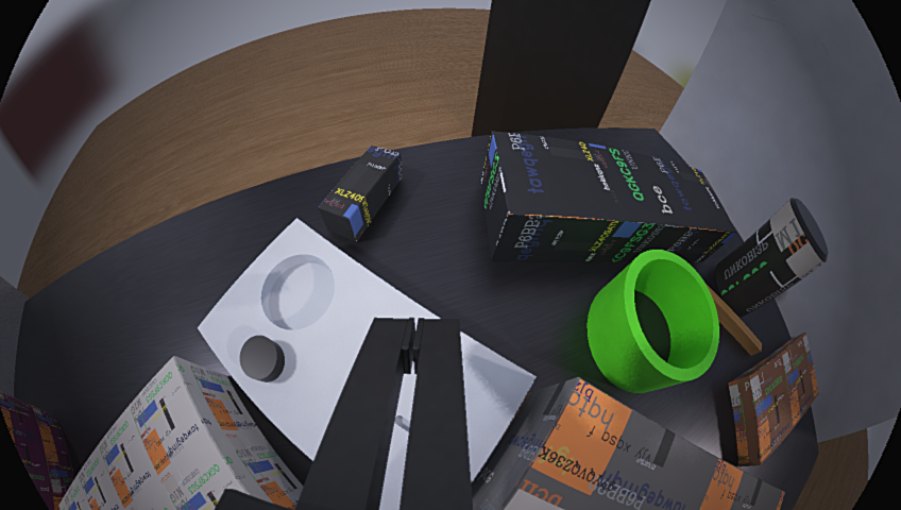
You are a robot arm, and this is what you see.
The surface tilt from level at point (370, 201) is 89°.
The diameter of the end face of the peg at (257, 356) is 2.2 cm.
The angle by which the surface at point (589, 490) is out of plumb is 90°.
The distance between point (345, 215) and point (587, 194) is 16.1 cm.
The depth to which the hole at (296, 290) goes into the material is 1.0 cm.
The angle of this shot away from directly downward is 31°.
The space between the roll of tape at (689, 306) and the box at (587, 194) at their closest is 1.7 cm.
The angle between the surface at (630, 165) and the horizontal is 0°.
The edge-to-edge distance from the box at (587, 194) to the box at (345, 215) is 6.9 cm.
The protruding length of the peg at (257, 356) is 0.9 cm.
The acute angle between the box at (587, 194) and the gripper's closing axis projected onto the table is 2°.
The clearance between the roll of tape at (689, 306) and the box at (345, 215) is 17.6 cm.
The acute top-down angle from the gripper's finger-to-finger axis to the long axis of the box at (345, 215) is 68°.
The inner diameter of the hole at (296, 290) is 4.5 cm.
